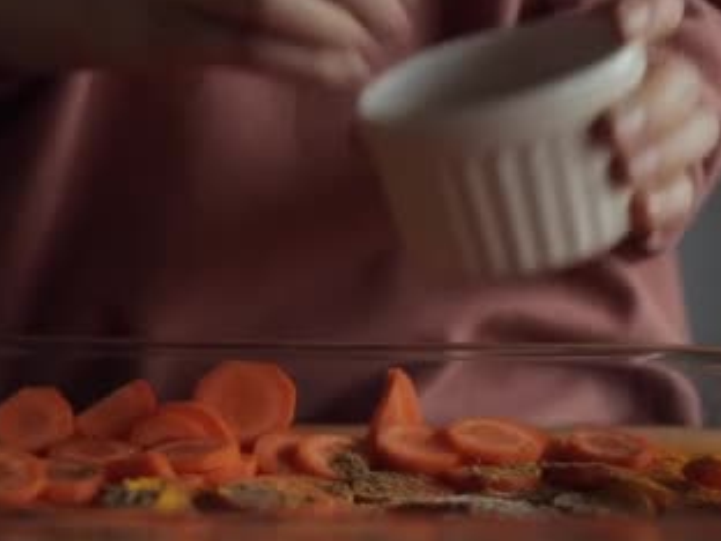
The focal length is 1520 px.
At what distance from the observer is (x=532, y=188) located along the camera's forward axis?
400mm

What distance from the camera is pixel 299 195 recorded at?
595mm

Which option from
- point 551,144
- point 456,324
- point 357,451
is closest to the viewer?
point 551,144

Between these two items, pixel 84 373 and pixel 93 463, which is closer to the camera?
pixel 93 463

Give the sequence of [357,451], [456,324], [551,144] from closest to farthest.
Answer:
[551,144], [357,451], [456,324]

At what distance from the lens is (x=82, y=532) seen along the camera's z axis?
0.97ft

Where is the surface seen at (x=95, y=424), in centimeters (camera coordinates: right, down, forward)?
(-9, 5, 49)

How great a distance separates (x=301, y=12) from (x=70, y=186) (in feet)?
0.67

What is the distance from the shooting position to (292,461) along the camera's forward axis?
47 cm

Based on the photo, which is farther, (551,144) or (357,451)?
(357,451)

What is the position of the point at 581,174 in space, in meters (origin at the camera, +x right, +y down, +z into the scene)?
(0.06, -0.03, 0.41)

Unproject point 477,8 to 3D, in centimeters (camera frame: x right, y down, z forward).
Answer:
(5, -11, 63)

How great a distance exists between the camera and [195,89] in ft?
1.98

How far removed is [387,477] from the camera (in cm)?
46

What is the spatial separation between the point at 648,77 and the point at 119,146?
9.3 inches

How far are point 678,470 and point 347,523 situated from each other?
0.20 meters

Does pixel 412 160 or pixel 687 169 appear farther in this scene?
pixel 687 169

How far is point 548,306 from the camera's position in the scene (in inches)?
23.4

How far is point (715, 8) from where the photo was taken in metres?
0.61

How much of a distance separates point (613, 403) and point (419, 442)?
0.35 ft

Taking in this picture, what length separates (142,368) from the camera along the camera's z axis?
0.53 m

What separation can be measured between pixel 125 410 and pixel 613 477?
6.2 inches

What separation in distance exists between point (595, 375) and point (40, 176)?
227 millimetres
